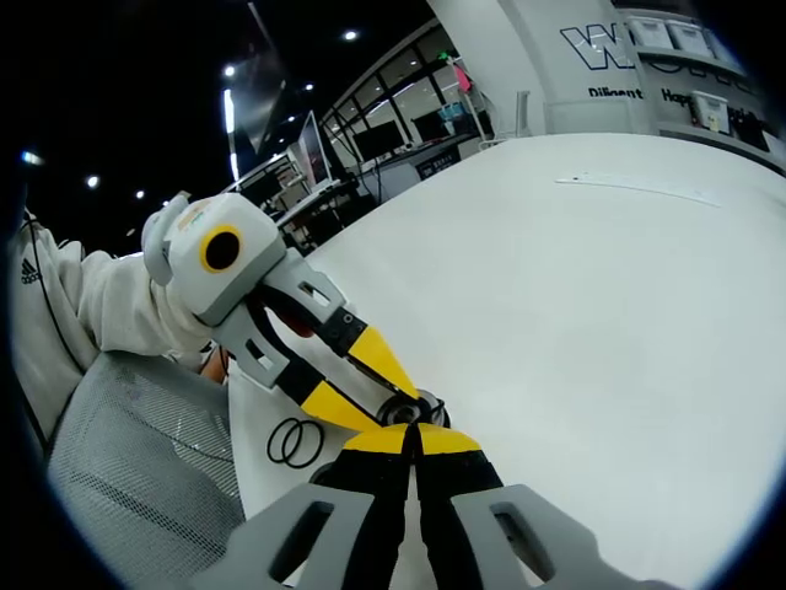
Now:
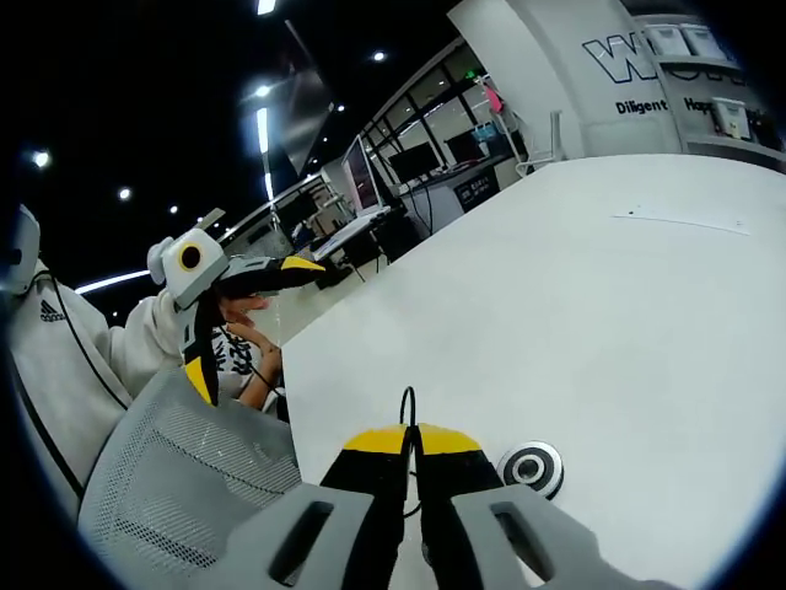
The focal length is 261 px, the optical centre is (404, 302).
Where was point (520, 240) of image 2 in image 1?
[458, 206]
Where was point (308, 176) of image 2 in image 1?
[274, 156]
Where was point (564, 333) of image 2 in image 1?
[480, 287]
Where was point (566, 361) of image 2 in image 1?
[477, 314]
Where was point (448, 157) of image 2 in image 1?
[414, 136]
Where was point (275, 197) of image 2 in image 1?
[241, 177]
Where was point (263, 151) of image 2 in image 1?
[229, 133]
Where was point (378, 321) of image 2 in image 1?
hidden
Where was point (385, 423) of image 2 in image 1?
hidden
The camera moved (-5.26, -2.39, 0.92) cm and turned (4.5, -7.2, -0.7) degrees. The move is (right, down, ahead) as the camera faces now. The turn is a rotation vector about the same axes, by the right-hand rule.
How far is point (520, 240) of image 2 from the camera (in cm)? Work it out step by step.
In image 1: (458, 206)
Lens distortion: too large to triangulate
Depth by eye ~ 41.3 cm
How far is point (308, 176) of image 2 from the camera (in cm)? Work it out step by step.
In image 1: (274, 156)
Lens distortion: too large to triangulate
Depth by eye ~ 489.6 cm
